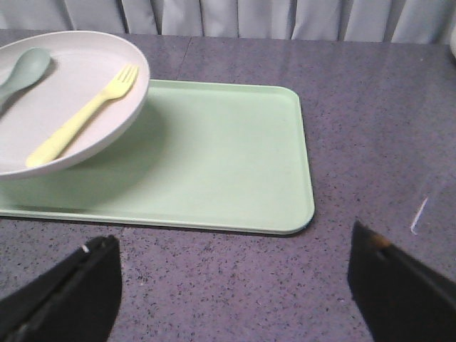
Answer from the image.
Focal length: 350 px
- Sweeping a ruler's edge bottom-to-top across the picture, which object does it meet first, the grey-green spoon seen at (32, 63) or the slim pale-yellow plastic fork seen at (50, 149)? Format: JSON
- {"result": "the slim pale-yellow plastic fork"}
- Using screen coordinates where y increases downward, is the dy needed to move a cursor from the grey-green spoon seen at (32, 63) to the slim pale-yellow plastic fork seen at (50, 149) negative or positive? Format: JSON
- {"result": "positive"}
